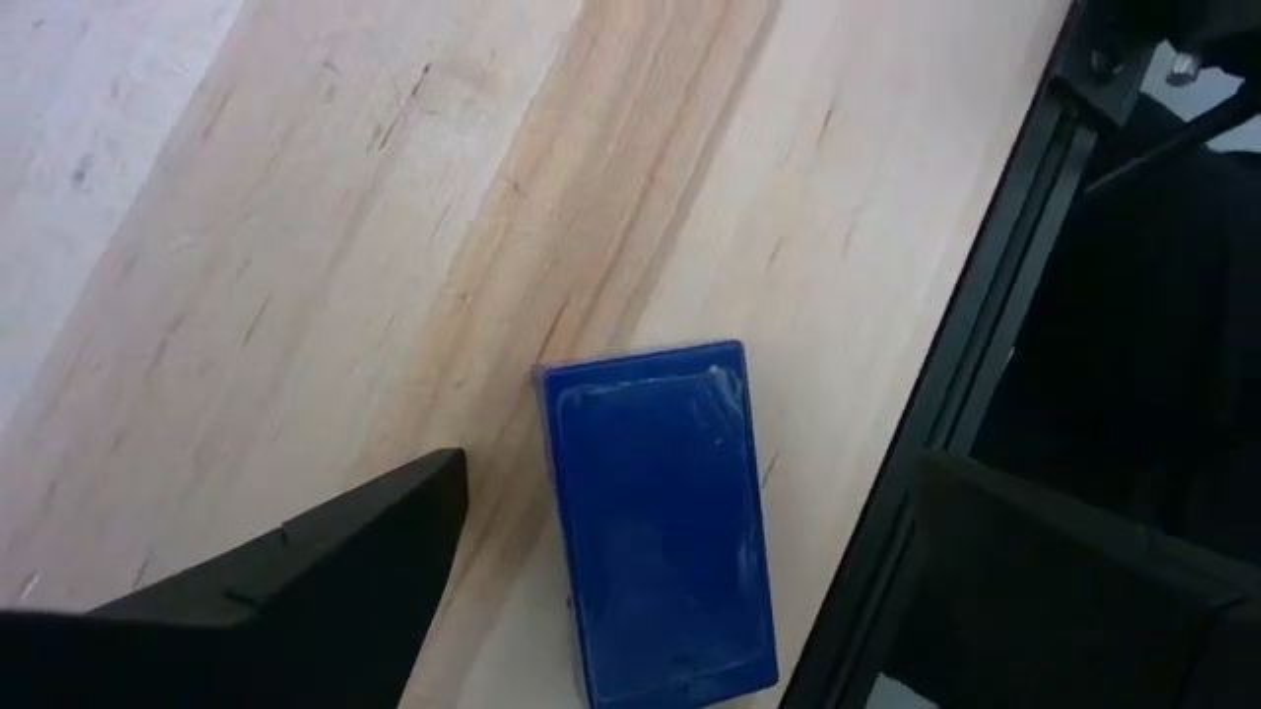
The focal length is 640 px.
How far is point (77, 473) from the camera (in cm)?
8.6
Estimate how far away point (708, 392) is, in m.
0.095
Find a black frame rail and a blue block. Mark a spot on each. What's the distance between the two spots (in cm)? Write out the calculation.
Black frame rail: at (966, 375), depth ≈ 13.3 cm
Blue block: at (655, 516), depth ≈ 9.4 cm
Difference in the image plane ≈ 6.9 cm
Depth difference = 13.3 - 9.4 = 3.9 cm
Distance = √(difference in the image plane² + depth difference²) = √(6.9² + 3.9²) = 7.9 cm
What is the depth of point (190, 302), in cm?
8.9
